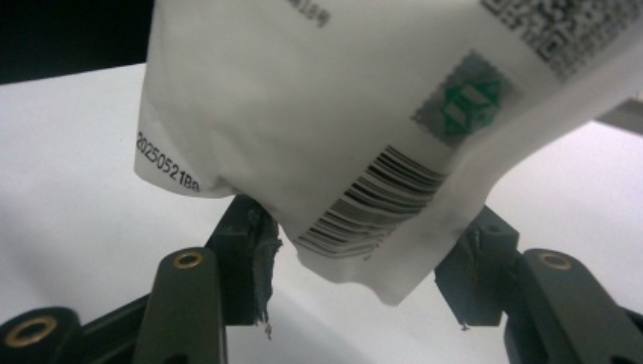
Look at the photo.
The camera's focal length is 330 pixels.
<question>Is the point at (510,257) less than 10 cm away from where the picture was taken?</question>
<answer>Yes</answer>
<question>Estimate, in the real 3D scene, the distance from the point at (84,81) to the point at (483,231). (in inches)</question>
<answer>13.2 in</answer>
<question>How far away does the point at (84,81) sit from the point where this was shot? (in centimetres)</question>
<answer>28.4 cm</answer>
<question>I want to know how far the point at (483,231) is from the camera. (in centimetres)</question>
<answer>7.1 cm</answer>
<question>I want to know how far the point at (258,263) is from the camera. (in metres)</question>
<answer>0.075 m</answer>
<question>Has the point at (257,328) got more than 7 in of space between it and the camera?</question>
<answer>No</answer>
